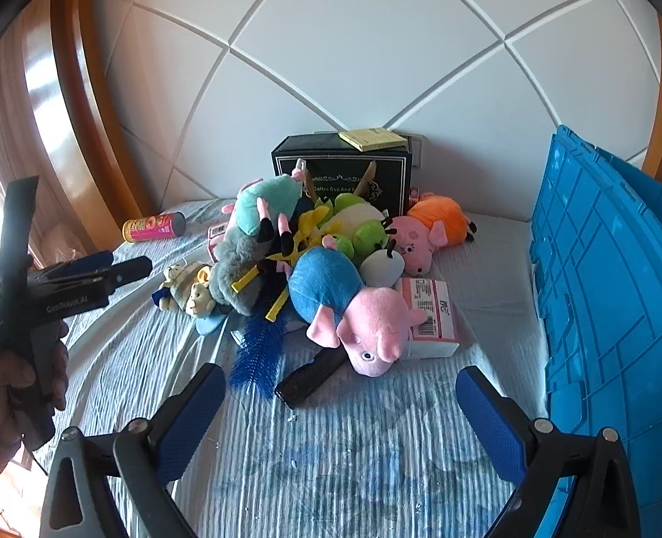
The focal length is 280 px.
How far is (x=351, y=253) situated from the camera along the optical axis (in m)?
0.434

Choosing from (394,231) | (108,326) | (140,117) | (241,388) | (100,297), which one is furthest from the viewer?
(140,117)

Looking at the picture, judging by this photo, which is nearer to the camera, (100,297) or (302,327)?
(100,297)

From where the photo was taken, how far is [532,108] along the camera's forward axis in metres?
0.416

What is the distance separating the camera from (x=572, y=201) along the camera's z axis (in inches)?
9.91

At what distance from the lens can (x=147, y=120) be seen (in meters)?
0.635

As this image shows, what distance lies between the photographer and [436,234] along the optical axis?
1.585ft

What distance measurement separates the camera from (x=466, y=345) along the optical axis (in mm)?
381

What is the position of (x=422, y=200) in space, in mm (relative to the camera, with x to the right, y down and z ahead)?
(188, -144, 548)

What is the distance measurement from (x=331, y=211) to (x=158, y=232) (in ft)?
1.579

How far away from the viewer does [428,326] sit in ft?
1.182

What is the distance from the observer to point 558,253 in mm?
286

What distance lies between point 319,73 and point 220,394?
623mm

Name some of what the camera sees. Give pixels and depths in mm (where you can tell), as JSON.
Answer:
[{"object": "green toy", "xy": [362, 226], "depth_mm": 445}, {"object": "blue-bodied pink pig", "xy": [353, 306], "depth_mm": 332}, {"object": "blue crate", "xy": [621, 306]}, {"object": "orange pig", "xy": [428, 220], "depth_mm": 496}, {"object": "black bar", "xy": [312, 377], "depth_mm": 354}]

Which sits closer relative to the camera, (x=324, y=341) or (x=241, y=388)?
(x=324, y=341)

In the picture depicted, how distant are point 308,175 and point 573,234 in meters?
0.470

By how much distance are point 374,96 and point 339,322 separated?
0.480 meters

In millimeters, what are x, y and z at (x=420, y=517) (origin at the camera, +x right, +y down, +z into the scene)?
(105, 295, 224)
